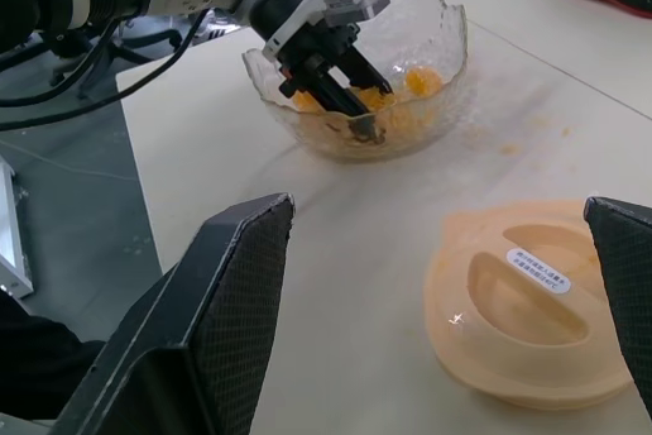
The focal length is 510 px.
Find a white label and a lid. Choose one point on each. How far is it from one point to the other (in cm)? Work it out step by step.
White label: pixel (525, 261), depth: about 28.0 cm
Lid: pixel (518, 320), depth: about 27.1 cm
Gap across the image: about 3.1 cm
Depth gap = 28.0 - 27.1 = 0.9 cm
Total distance = sqrt(gap across the image^2 + depth gap^2) = sqrt(3.1^2 + 0.9^2) = 3.2 cm
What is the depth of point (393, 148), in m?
0.40
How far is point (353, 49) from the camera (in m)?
0.40
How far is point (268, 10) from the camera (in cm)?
36.0
